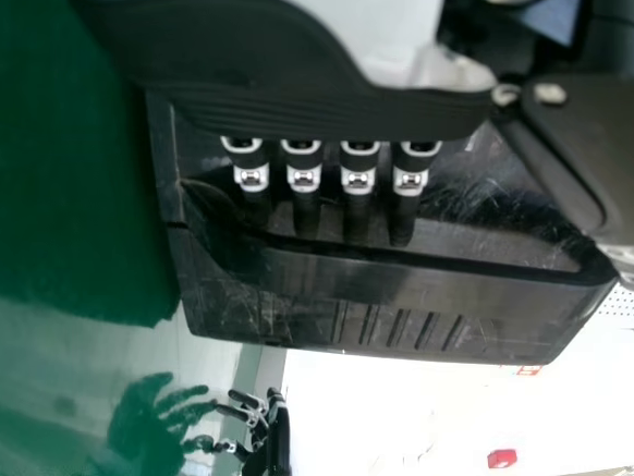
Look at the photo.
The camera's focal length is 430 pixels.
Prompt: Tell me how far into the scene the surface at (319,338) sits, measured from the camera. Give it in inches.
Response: It's 9.4 inches away.

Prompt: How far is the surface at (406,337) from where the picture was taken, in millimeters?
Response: 230 millimeters from the camera.

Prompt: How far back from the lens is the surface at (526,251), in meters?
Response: 0.180 meters.

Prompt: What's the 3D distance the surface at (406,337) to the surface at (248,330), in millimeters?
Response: 89 millimeters or so.

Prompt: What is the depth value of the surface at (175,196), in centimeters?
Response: Close to 17.2 centimeters.

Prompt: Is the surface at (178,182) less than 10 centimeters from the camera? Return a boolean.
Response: false

